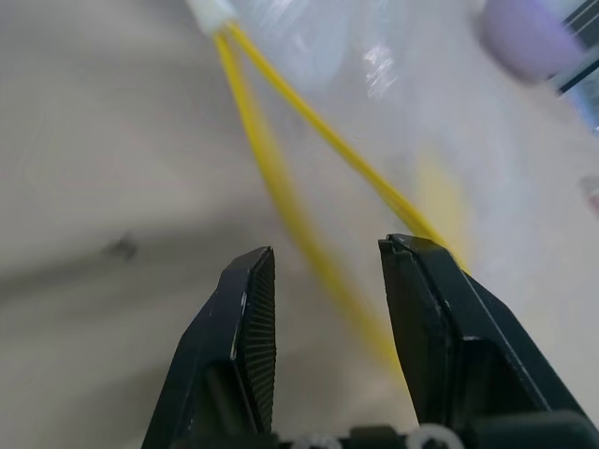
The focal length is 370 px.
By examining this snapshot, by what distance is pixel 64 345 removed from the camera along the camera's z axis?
0.264 feet

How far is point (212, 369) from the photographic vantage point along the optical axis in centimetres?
6.0

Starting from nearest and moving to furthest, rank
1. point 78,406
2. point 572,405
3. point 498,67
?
point 572,405, point 78,406, point 498,67

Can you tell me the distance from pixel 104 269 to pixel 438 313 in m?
0.079

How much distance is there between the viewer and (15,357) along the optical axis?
0.076 metres

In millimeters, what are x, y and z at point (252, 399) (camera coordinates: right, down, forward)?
(-8, 31, 65)

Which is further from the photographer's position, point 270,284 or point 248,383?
point 270,284

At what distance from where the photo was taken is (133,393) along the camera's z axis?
0.258 ft

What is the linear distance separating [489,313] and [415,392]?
2.2 centimetres

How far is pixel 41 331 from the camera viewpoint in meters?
0.080

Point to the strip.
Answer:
[282,200]

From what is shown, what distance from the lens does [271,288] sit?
9.4cm

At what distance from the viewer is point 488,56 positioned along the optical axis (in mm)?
335

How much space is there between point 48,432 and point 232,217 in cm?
6.8

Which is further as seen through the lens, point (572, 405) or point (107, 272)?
point (107, 272)

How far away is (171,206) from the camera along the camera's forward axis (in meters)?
0.111

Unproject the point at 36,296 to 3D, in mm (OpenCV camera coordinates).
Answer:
(-60, 16, 84)

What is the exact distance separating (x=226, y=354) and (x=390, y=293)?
0.136 ft
